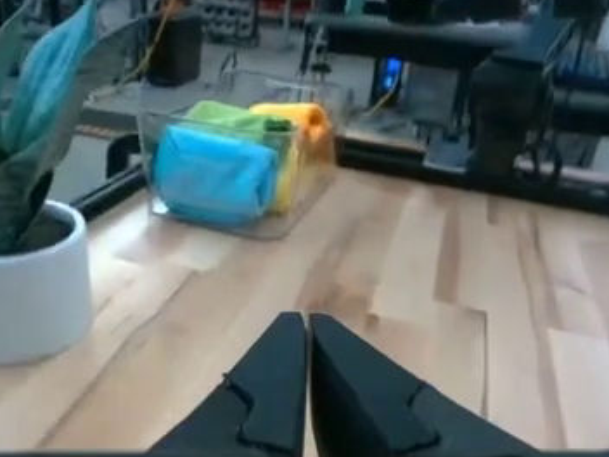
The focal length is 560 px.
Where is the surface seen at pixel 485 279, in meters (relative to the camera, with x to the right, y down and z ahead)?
(0.154, 0.044, 0.496)

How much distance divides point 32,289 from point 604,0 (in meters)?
0.47

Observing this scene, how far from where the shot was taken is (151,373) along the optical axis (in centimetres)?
33.7

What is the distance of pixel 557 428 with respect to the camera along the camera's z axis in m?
0.34

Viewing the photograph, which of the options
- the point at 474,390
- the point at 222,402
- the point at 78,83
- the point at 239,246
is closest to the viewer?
the point at 222,402

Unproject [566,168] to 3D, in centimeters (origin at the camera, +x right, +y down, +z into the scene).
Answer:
(33.1, -7.6, 74.4)

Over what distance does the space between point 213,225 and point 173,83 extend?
3.79m

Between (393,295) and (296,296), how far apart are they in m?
0.08

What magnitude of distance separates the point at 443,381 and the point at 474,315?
0.303ft

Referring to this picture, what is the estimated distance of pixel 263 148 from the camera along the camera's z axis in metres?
0.51

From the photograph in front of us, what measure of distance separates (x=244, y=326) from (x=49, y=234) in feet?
0.48

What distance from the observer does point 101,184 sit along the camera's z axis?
547mm

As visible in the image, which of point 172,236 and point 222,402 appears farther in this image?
point 172,236

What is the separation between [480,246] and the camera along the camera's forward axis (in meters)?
0.55

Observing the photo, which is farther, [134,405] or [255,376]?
[134,405]

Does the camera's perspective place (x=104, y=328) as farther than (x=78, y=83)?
Yes

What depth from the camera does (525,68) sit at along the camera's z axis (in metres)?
0.63

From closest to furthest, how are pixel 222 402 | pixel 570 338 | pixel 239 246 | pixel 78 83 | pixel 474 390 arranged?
pixel 222 402 < pixel 78 83 < pixel 474 390 < pixel 570 338 < pixel 239 246

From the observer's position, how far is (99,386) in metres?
0.32

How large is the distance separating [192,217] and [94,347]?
0.20 metres

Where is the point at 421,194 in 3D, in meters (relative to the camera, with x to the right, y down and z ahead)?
(0.133, -0.039, 0.664)

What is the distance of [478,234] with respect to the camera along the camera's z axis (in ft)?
1.90

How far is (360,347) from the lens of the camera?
8.9cm
